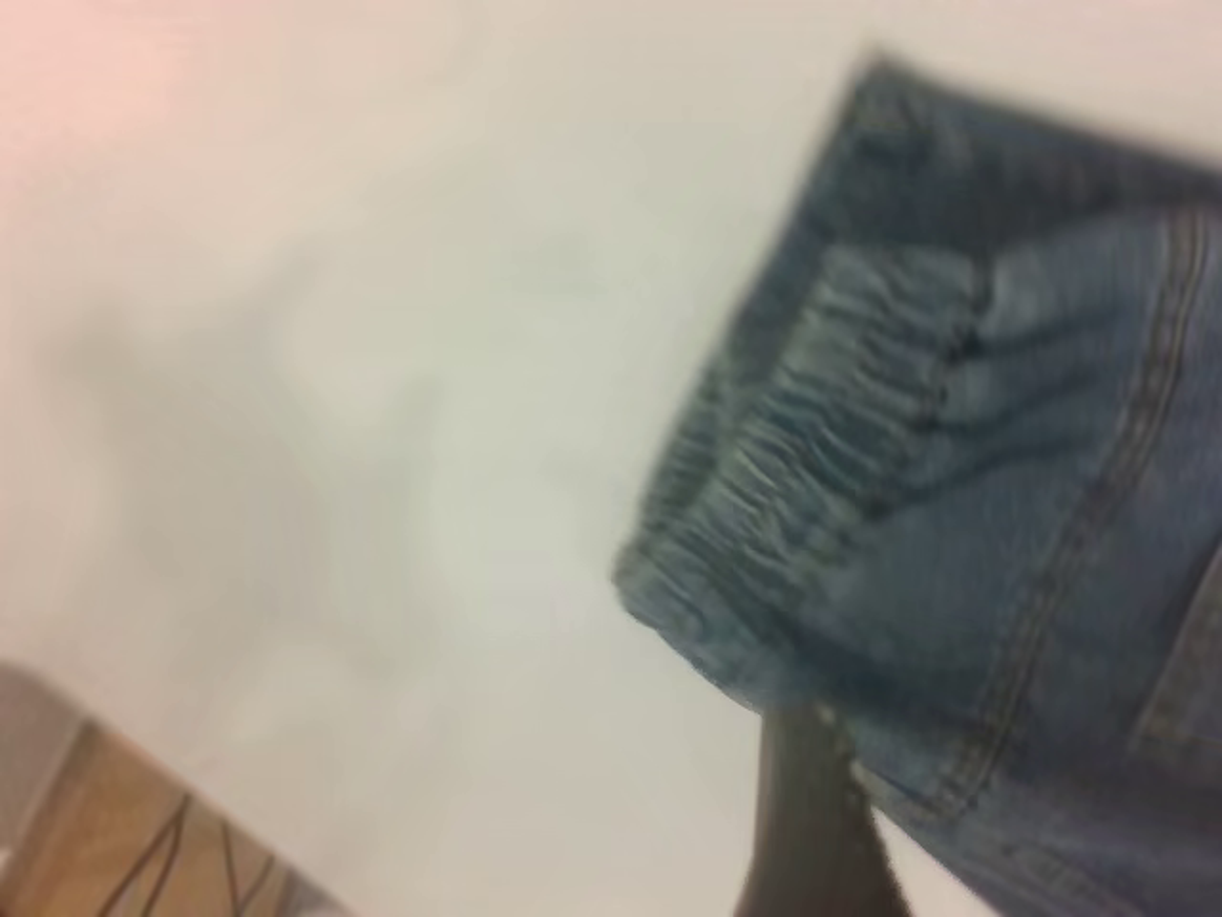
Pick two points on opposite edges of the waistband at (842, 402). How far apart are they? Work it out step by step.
True span ≈ 20.2 cm
Edges: (669, 638), (1049, 124)
Apparent span = √((1049 - 669)² + (638 - 124)²) = 639 px
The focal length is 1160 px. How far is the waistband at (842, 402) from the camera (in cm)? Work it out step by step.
Distance = focal length · true span / apparent span = 1160 · 20.2 / 639 = 36.7 cm
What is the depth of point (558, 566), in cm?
40.9
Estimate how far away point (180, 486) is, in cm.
44.2
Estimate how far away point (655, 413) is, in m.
0.398
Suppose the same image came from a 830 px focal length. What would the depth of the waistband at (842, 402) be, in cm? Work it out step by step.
Distance = focal length · true span / apparent span = 830 · 20.2 / 639 = 26.2 cm
